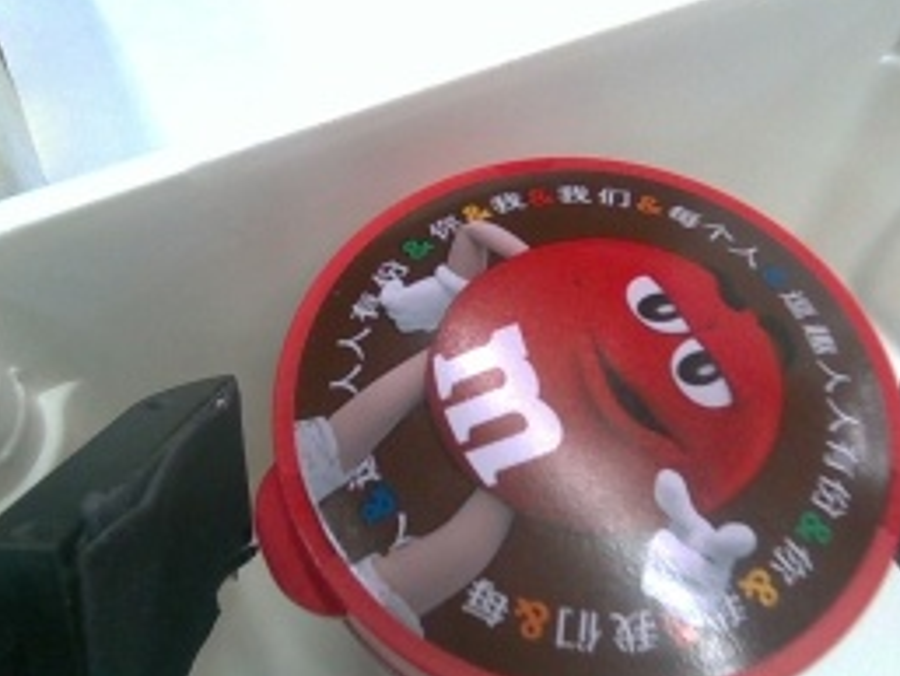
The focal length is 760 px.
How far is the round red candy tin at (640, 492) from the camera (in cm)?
7.5
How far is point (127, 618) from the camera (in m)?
0.07
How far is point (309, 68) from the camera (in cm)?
21.6
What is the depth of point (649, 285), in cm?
8.1
